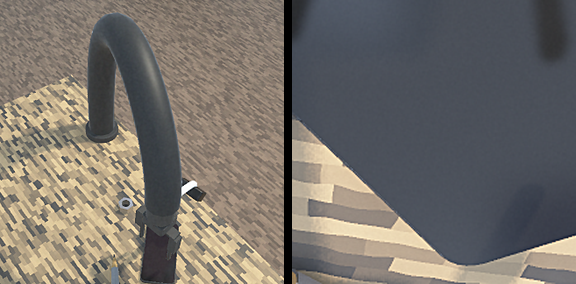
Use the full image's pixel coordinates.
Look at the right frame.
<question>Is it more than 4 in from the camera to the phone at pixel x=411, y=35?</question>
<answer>yes</answer>
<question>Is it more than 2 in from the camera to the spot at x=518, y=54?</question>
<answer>yes</answer>
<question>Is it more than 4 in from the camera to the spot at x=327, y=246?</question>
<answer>yes</answer>
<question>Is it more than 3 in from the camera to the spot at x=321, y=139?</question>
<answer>yes</answer>
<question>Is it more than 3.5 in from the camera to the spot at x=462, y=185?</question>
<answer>yes</answer>
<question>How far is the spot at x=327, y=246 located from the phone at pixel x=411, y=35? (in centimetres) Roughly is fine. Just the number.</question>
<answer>10</answer>
